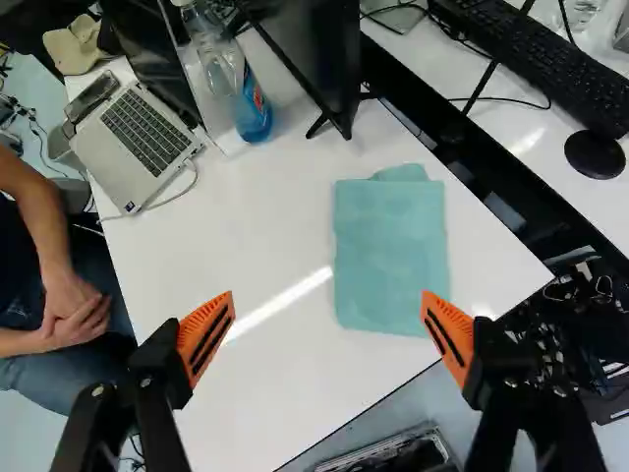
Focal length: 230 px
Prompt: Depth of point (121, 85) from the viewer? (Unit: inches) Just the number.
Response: 23.1

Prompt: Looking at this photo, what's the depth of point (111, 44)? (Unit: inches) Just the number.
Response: 23.8

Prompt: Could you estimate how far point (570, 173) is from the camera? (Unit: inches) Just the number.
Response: 14.1

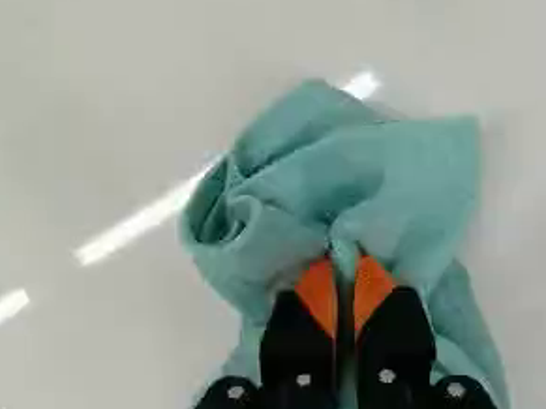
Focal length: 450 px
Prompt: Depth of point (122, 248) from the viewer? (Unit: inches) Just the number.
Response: 10.0

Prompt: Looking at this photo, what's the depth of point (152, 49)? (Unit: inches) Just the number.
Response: 9.5

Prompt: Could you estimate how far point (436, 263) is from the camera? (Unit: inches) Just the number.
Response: 6.7

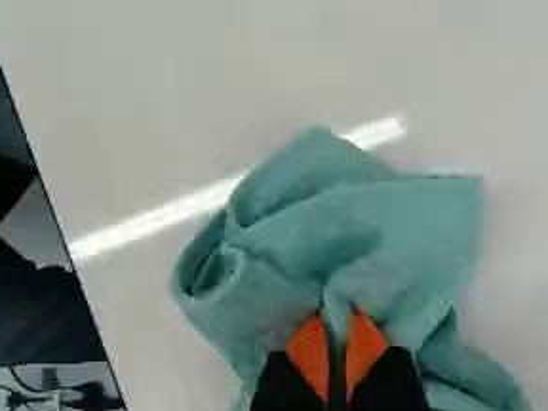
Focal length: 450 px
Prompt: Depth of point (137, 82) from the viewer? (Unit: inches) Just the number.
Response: 9.8

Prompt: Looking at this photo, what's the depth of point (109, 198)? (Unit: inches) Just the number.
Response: 9.9

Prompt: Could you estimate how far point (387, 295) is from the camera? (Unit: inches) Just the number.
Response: 6.5

